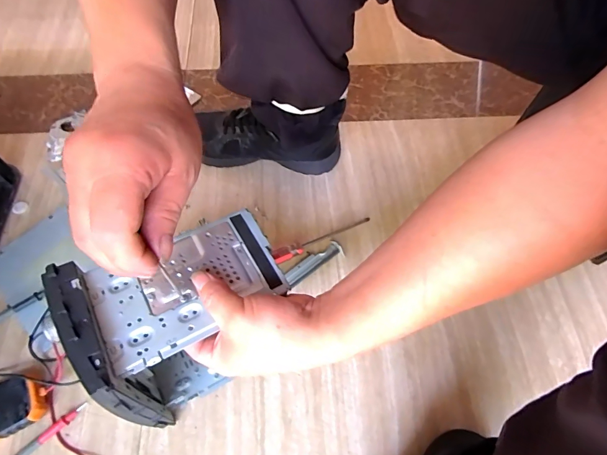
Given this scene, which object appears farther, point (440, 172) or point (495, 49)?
point (440, 172)

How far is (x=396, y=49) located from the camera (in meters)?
0.759

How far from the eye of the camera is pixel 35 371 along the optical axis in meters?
0.430

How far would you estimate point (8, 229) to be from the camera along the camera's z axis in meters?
0.531

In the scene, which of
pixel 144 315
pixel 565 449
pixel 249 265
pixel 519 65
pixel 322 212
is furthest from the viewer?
pixel 322 212

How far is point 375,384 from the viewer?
44.4 centimetres

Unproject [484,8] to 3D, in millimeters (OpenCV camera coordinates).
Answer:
(145, -176, 304)

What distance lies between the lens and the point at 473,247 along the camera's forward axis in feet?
0.739

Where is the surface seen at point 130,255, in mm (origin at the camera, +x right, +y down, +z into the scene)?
(-93, 15, 191)

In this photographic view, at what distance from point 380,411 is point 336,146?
384 millimetres

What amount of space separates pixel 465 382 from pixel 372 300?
296 mm

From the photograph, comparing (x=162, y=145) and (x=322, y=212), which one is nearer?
(x=162, y=145)

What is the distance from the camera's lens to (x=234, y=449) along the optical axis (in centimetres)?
40.4

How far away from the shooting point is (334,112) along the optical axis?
50.4cm

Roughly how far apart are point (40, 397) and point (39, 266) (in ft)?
0.575

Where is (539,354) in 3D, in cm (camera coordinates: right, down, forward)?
(30.4, 16.4, 46.8)

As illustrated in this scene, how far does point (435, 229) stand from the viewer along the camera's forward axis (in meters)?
0.239

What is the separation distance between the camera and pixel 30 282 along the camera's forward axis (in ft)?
1.560

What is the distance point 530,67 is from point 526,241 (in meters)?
0.232

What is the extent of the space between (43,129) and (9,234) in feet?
0.721

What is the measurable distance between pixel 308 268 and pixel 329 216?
9.7 cm

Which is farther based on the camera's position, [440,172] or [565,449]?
[440,172]

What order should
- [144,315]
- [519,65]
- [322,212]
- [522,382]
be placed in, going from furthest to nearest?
[322,212], [522,382], [519,65], [144,315]
